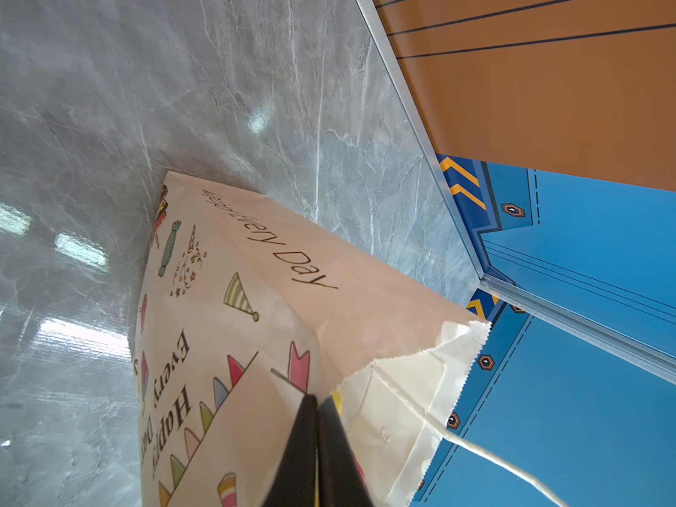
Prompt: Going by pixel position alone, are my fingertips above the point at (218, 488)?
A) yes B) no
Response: A

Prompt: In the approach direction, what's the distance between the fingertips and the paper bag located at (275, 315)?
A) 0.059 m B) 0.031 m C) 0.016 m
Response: B

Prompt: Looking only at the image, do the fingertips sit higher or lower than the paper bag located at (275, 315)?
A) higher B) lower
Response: B

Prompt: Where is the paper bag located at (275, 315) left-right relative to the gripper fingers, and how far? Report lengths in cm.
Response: 1.8 cm to the left

